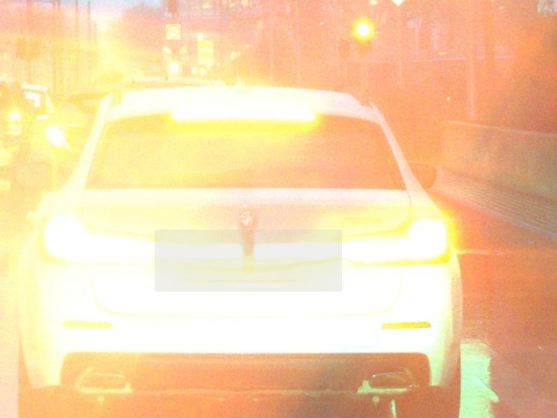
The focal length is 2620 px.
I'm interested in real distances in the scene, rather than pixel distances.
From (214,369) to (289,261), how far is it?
0.51 m

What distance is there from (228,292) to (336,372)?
51 cm

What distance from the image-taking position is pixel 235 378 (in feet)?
32.9

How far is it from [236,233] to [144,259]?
365 millimetres

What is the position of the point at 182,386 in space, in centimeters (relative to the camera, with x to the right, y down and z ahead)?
(-37, 68, 1006)

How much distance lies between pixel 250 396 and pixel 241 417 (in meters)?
0.44

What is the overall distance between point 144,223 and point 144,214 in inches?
2.3

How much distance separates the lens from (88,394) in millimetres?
10038

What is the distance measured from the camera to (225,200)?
394 inches

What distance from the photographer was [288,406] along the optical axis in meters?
10.0

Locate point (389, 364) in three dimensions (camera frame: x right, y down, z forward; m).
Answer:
(0.42, 0.59, 10.03)

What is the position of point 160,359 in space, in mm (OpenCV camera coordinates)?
(-452, 569, 10001)

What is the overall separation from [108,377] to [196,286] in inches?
19.0

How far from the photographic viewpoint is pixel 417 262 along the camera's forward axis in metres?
10.1

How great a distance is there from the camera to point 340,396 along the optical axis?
9.99 metres

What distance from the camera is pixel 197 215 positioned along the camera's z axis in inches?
394

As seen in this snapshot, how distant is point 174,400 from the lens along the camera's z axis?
10011 millimetres

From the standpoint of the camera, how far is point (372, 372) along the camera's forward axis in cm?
999
